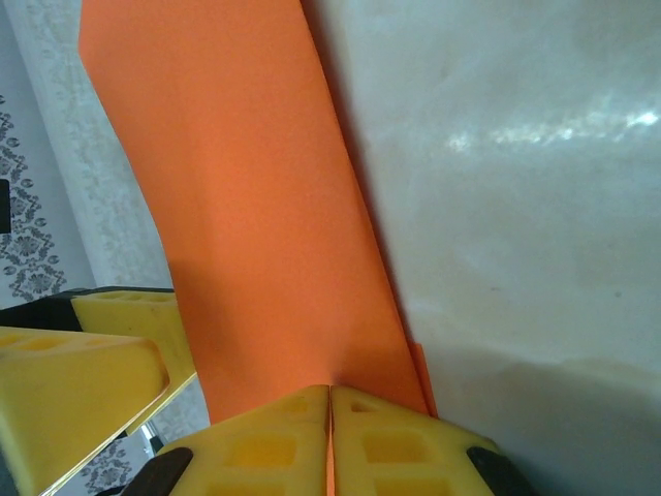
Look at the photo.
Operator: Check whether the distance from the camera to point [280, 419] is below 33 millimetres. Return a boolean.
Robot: false
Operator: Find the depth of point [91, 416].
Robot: 98 millimetres
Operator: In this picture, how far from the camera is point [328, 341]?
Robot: 86 millimetres
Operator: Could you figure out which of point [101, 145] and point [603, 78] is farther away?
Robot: point [101, 145]
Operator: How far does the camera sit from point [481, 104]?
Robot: 50 millimetres
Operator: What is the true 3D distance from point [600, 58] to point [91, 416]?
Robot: 119 millimetres
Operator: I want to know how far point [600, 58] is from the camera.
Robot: 39 millimetres
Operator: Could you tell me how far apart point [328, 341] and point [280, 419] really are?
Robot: 19 millimetres
